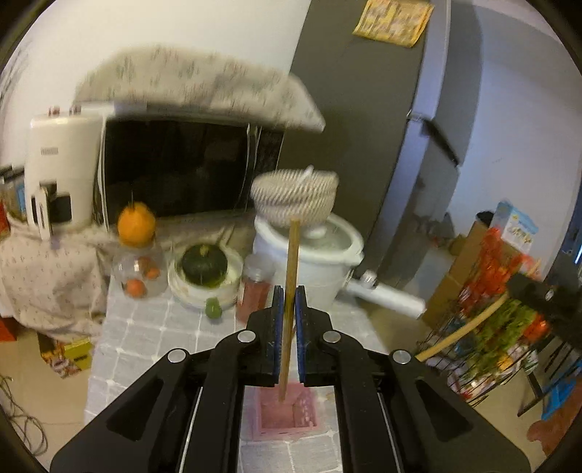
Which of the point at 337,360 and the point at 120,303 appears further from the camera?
the point at 120,303

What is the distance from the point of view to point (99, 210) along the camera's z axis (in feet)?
1.399

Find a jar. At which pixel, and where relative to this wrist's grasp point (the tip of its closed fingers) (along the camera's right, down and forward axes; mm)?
(254,291), offset (-64, 61, 261)

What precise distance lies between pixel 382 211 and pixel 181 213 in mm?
522

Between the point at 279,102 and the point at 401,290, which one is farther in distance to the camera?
the point at 401,290

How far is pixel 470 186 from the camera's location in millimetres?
1931

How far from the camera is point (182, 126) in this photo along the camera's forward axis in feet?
1.276

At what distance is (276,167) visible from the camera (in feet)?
1.982

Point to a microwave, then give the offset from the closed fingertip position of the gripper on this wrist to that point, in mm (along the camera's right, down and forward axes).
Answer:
[175,171], offset (-255, -182, 302)

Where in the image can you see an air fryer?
[58,171]

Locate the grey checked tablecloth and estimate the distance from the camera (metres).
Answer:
(146, 328), 0.344 metres

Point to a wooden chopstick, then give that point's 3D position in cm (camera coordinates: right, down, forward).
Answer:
(293,255), at (0.2, 1.0, 13.2)

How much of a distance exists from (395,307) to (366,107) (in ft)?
1.807

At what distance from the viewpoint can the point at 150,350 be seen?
12.16 inches

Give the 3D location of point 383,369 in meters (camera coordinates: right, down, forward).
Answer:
(0.032, 0.046, 0.064)

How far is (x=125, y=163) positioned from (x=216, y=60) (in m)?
0.283

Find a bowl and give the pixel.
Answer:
(202, 297)

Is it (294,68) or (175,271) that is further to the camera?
(294,68)

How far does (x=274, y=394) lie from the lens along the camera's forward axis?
0.792 feet

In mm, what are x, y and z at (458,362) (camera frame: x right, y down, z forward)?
(449, 333, 400)

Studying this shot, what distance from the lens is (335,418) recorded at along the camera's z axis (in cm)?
28.4

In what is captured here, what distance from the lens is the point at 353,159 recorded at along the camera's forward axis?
623mm

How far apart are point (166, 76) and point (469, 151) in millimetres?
2918
